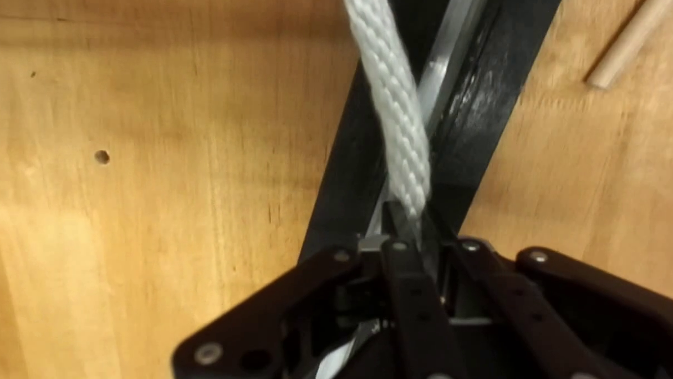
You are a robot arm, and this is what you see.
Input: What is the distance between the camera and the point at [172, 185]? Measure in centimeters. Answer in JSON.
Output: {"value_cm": 26.0}
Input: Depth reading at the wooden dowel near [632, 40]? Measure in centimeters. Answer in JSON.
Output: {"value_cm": 19.5}
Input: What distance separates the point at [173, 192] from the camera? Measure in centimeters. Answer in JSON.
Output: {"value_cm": 26.1}
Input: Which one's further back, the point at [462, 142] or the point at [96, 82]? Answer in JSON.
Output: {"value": "point at [96, 82]"}
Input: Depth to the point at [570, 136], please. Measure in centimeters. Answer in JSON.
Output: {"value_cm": 22.1}
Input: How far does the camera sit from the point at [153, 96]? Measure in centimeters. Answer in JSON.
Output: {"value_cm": 24.3}
